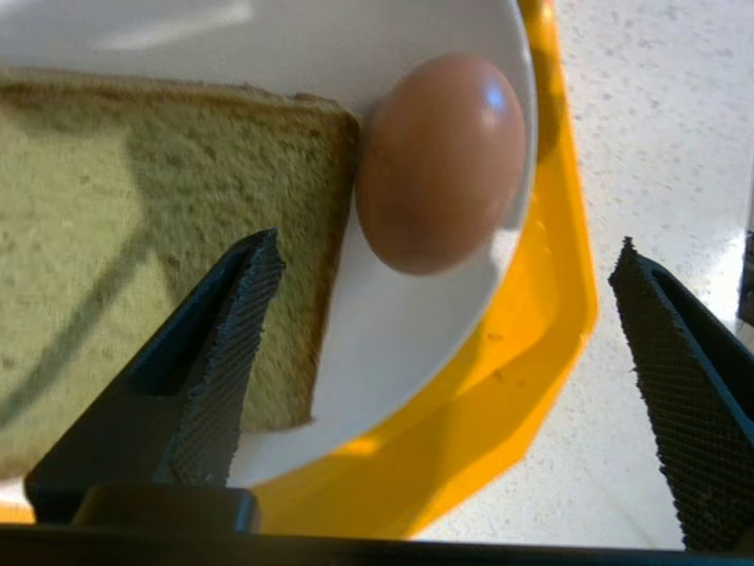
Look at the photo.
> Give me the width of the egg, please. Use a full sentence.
The egg measures 0.042 m across.
